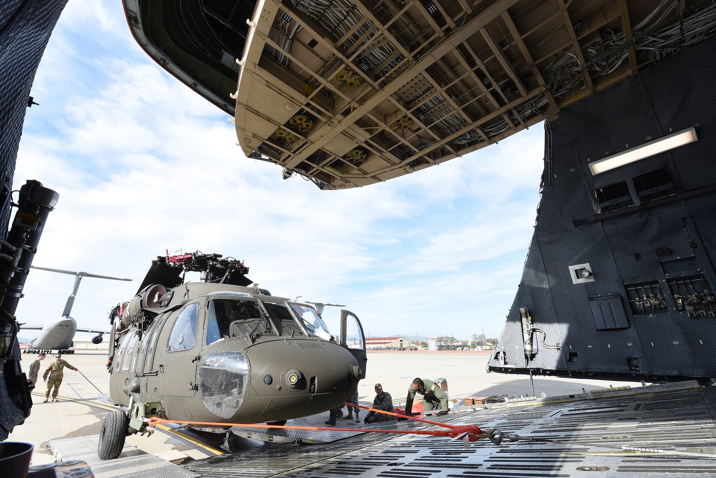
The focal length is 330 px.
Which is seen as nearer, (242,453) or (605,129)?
(242,453)

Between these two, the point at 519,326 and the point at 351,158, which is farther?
the point at 351,158

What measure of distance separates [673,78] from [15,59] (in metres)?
8.44

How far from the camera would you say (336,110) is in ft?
22.2

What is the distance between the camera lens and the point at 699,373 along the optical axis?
5.11 meters

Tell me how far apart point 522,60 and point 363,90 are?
2.99m

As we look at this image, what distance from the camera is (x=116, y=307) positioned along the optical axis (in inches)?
365

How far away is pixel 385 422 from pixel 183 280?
5799 millimetres

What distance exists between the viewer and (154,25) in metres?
7.35

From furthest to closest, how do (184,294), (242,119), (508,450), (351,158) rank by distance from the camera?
(351,158) > (242,119) > (184,294) > (508,450)

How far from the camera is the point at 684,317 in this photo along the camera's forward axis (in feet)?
17.5

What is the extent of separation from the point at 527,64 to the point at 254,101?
204 inches

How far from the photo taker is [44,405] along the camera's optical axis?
33.6 feet

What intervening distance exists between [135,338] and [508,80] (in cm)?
901

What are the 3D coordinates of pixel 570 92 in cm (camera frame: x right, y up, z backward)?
(431, 297, -676)

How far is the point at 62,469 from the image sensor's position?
175 cm

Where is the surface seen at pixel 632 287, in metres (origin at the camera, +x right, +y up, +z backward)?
(4.83, -0.85, -5.86)

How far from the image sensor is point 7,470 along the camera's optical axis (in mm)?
1271

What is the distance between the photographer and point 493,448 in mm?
3037

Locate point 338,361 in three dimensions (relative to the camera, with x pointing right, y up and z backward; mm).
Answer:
(-250, -1574, -4273)

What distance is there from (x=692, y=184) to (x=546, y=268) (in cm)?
264

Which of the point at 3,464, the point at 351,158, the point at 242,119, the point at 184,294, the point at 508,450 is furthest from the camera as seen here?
the point at 351,158

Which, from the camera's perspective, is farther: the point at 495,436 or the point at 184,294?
the point at 184,294
